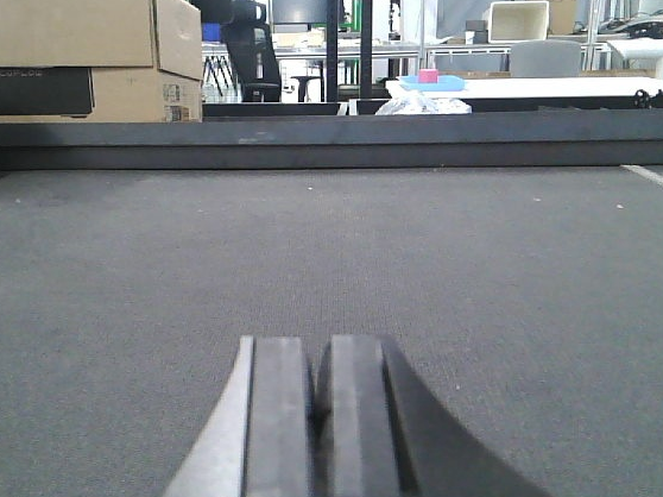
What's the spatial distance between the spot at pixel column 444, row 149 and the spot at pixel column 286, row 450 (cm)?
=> 85 centimeters
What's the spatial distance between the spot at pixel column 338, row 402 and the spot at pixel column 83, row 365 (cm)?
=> 37 centimeters
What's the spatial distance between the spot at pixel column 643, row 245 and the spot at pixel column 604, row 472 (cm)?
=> 35 centimeters
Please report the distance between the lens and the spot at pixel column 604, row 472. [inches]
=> 13 inches
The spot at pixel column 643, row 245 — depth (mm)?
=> 606 millimeters
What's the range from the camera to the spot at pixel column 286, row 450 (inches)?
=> 3 inches
